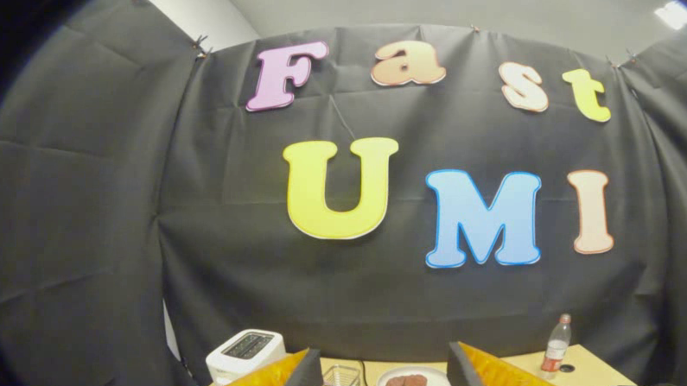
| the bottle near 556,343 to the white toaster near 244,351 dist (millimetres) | 820 |
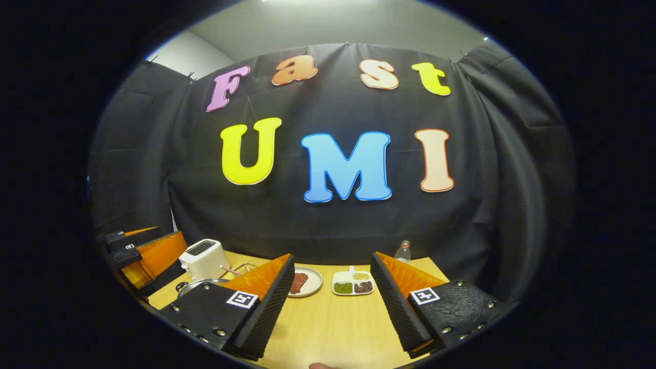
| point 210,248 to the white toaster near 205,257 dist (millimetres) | 56 |
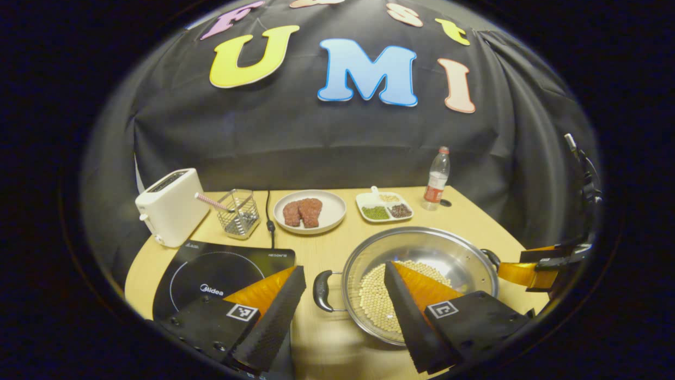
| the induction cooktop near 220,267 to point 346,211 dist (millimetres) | 396 |
